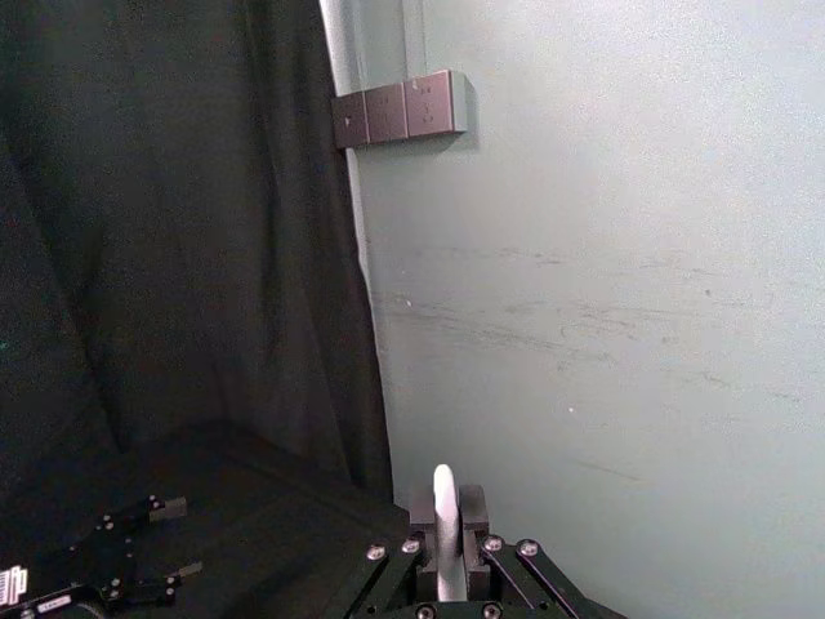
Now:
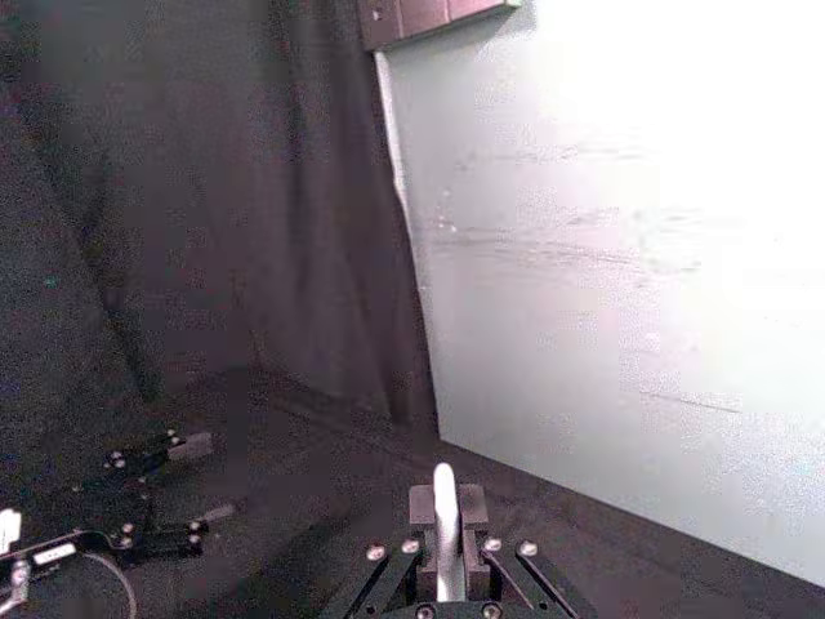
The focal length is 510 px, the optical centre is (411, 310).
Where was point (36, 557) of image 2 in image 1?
[39, 607]
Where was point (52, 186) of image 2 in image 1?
[51, 262]
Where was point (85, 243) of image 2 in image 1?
[76, 311]
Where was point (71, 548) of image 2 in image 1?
[67, 599]
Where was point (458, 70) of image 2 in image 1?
[416, 173]
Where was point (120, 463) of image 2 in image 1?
[110, 525]
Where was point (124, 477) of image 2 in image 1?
[113, 538]
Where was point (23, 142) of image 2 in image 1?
[30, 226]
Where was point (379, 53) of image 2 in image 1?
[349, 151]
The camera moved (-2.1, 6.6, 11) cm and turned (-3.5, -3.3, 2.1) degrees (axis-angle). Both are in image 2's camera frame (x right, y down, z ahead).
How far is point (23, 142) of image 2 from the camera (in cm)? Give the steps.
In image 1: (30, 226)
Lens distortion: small
Corrected for the turn = (30, 226) rotated by (3.5, 3.3, -2.1) degrees = (67, 211)
Parallax in y = 211 − 142 = 69 px
Pixels from centre = 211 − 310 = -99 px
Depth = (focal length × move down − pixels from centre × move ahead) / parallax = (510 × 6.6 − (-99) × 11) / 69 = (3366 − (-1089)) / 69 = 4455 / 69 = 64.6 cm
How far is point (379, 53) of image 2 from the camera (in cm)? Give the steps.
In image 1: (349, 151)
Lens distortion: small
Corrected for the turn = (349, 151) rotated by (3.5, 3.3, -2.1) degrees = (371, 119)
Parallax in y = 119 − 53 = 66 px
Pixels from centre = 119 − 310 = -191 px
Depth = (focal length × move down − pixels from centre × move ahead) / parallax = (510 × 6.6 − (-191) × 11) / 66 = (3366 − (-2101)) / 66 = 5467 / 66 = 82.8 cm
